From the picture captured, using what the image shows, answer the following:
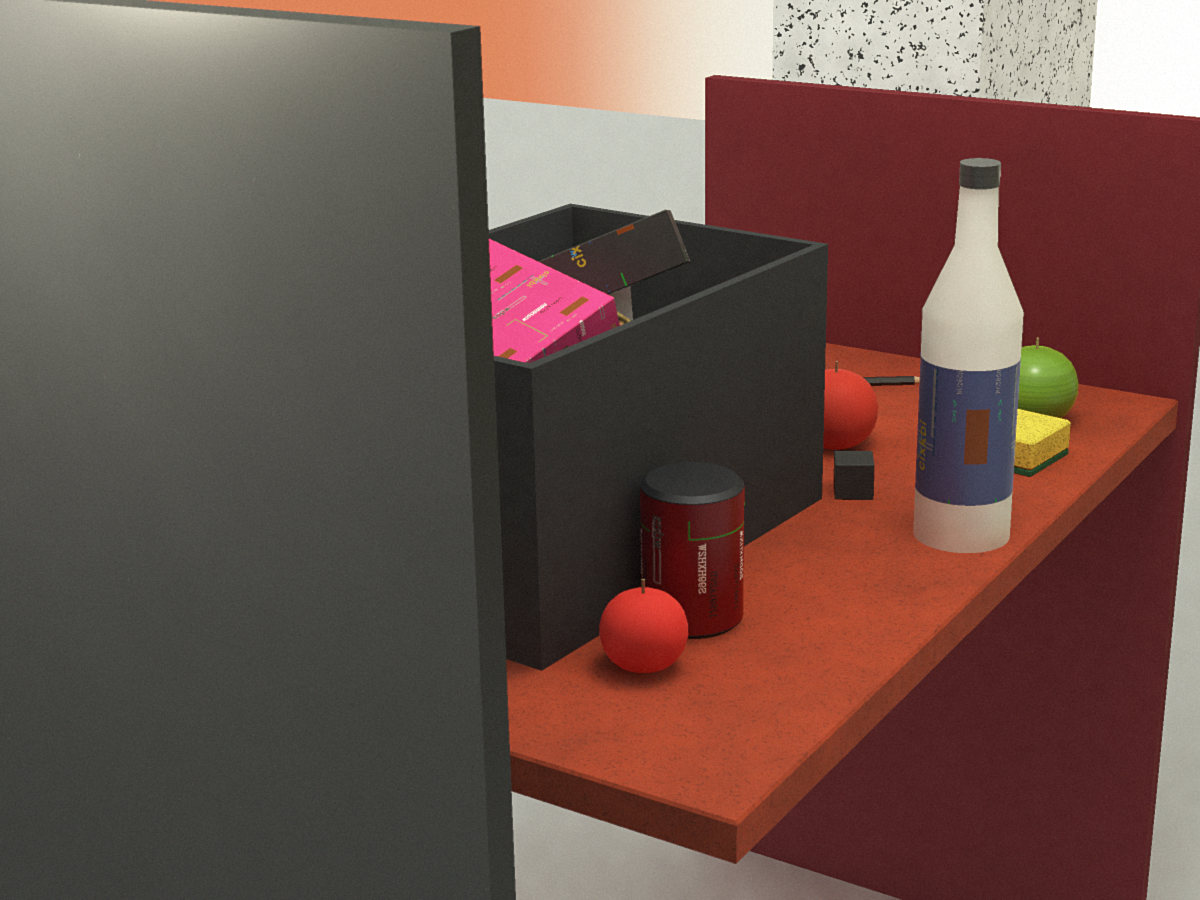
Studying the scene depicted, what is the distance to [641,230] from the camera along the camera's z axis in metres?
1.47

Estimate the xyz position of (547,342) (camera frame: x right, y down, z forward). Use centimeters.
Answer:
(-3.6, -7.5, 132.6)

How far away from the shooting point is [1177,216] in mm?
1766

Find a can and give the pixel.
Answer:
(695, 542)

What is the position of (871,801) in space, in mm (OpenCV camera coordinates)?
(307, 397, 2162)

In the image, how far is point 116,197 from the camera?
882 mm

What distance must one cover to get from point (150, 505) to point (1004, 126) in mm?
1131

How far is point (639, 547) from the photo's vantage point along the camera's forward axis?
1393 mm

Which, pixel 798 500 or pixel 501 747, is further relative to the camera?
pixel 798 500

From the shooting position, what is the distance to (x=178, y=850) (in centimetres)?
101.1

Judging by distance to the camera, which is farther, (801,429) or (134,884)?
(801,429)

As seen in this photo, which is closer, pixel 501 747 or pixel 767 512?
pixel 501 747

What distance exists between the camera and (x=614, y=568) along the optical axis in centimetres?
137.1

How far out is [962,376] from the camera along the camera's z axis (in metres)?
1.45

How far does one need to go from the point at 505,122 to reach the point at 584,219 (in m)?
4.96

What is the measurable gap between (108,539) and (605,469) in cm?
45.3

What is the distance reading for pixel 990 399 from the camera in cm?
145.2

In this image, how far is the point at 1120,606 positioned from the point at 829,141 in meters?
0.55
